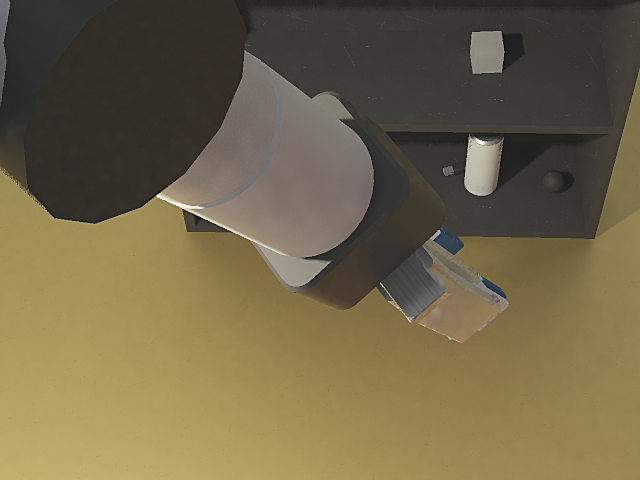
[request] Could you estimate how far pixel (298,111) is from the camera?
[reply] 0.34 m.
[request] For this image, determine the depth of pixel (109,460).
[reply] 1.67 m.
[request] Let me check the distance from pixel (109,432) to pixel (119,53).
[reply] 1.51 m.
[request] What distance separates pixel (109,432) from the camera?
[reply] 1.70 m.
